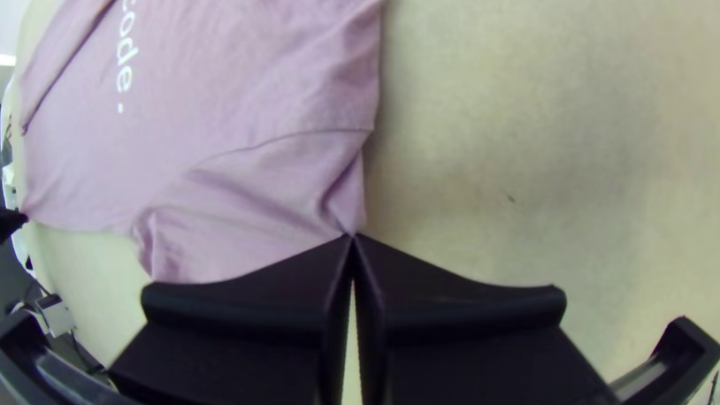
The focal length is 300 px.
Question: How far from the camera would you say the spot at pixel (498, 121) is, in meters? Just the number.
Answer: 0.112

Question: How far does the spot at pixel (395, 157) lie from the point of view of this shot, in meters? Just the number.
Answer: 0.126

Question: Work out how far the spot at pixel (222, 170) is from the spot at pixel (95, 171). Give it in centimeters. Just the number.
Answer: 17.5

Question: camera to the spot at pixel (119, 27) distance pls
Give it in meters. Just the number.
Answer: 0.155

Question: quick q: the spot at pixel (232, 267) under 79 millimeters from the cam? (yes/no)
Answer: No

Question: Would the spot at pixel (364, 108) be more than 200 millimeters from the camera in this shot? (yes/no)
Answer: No

